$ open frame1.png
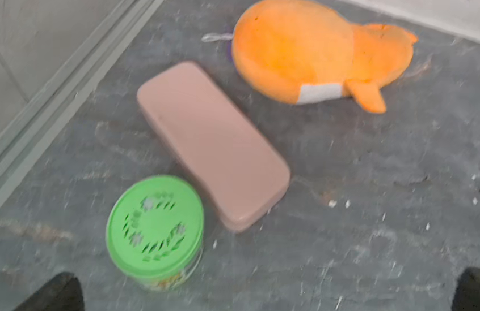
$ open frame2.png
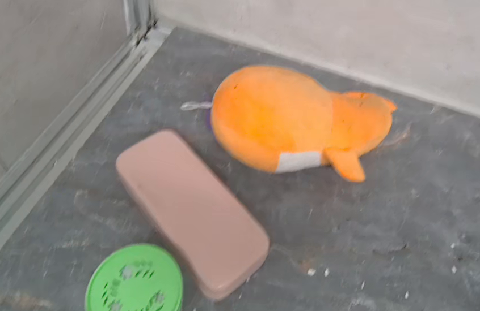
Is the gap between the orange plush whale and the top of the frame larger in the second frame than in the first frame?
yes
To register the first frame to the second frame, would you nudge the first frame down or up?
down
